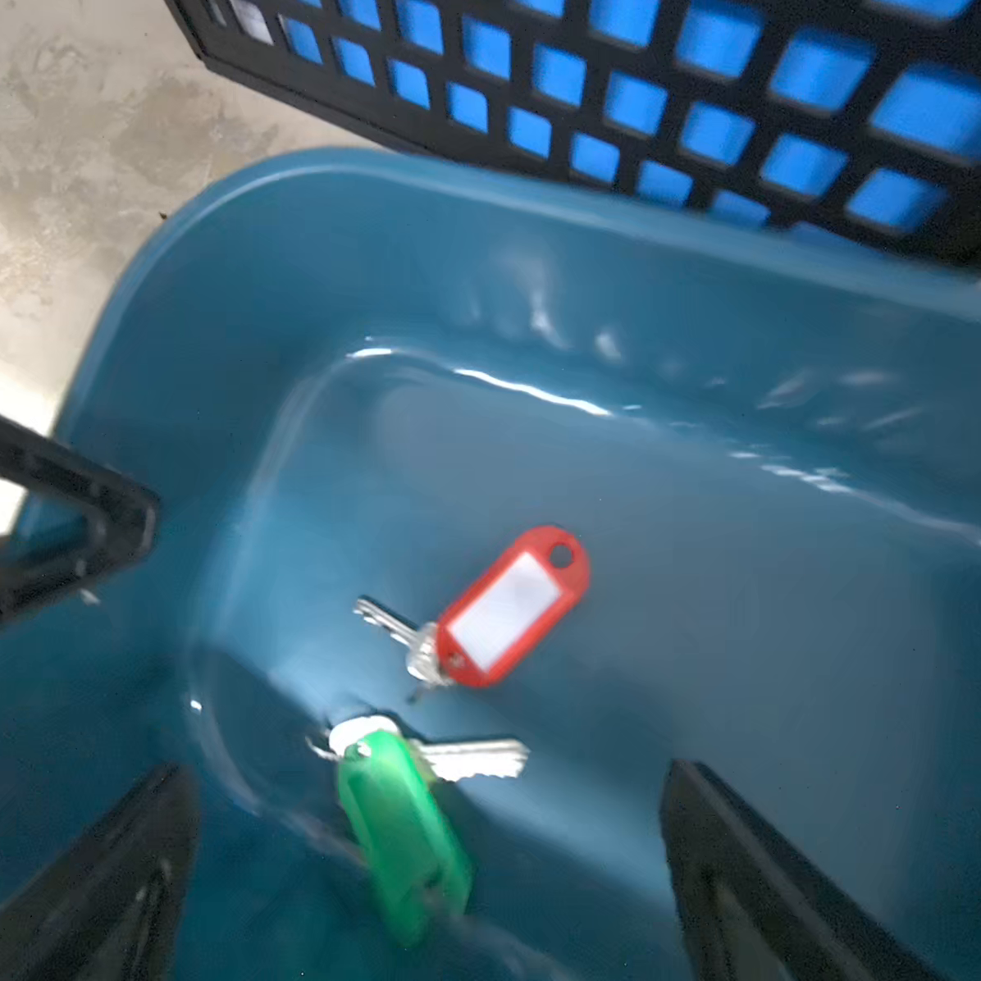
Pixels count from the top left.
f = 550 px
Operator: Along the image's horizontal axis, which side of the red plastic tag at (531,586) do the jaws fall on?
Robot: left
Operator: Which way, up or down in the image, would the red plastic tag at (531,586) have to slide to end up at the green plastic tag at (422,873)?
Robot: down
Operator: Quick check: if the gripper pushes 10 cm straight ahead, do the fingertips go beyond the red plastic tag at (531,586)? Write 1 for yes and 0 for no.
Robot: 1
